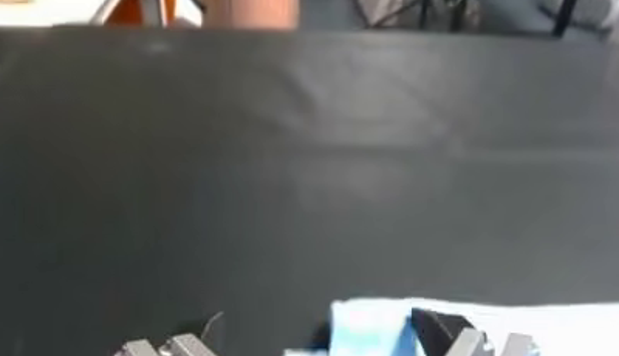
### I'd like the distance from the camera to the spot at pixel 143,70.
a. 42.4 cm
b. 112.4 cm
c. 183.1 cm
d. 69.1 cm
a. 42.4 cm

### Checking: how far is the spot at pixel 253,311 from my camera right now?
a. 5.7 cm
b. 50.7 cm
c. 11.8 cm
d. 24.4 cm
d. 24.4 cm

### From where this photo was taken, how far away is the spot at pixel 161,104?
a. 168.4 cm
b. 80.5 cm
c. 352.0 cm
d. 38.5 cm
d. 38.5 cm

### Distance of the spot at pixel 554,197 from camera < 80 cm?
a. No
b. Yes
b. Yes

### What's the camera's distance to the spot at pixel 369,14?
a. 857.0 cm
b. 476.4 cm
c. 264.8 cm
c. 264.8 cm

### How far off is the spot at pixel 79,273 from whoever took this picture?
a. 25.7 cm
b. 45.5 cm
a. 25.7 cm

